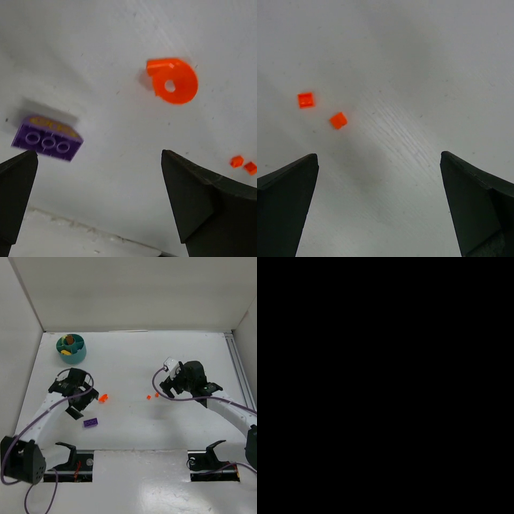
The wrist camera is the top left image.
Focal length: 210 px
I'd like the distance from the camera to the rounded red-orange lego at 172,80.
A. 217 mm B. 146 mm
A

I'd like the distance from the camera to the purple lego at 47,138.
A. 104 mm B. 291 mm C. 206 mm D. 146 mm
C

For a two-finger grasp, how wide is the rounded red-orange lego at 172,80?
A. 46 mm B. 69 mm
A

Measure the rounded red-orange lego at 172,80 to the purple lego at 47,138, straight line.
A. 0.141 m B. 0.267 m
A

